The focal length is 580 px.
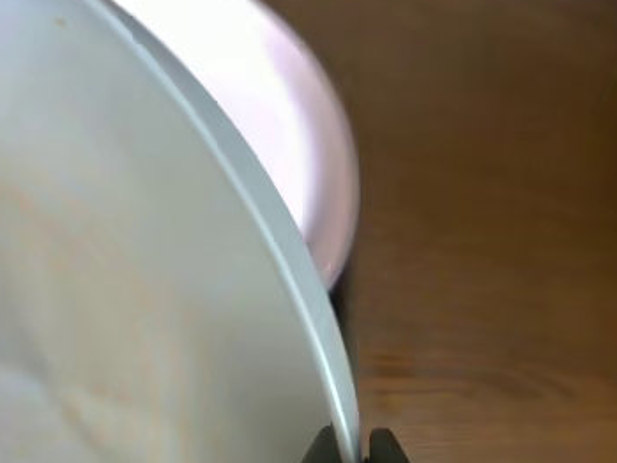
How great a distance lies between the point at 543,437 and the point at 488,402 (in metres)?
0.050

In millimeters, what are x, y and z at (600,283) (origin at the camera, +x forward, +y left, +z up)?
(414, -220, -39)

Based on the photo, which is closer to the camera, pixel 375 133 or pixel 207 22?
pixel 207 22

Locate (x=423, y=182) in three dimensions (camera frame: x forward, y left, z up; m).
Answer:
(0.359, -0.073, 0.031)

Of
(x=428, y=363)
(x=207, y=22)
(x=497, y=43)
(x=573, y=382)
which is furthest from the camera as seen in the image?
(x=497, y=43)

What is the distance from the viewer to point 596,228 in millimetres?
428

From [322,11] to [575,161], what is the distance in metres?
0.231

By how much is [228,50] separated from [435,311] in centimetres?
18.5

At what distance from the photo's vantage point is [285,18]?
344mm

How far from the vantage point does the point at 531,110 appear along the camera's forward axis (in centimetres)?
42.7

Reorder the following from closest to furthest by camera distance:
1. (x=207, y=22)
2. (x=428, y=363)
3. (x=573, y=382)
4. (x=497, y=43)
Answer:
(x=207, y=22)
(x=428, y=363)
(x=573, y=382)
(x=497, y=43)

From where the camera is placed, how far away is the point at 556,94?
1.468 ft

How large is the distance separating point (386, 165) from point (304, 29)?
9.5 centimetres

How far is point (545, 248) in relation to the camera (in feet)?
1.298

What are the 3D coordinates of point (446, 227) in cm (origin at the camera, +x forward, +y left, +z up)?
(35.8, -8.8, 0.3)

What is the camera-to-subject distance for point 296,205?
28.7 centimetres

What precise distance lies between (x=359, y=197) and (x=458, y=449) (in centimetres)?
15.6

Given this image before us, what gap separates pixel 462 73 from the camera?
1.322 feet

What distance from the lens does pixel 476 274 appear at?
359 mm

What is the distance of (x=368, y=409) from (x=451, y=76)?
234 millimetres

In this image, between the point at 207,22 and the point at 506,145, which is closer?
the point at 207,22

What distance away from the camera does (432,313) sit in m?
0.336

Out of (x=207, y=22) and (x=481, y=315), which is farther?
(x=481, y=315)
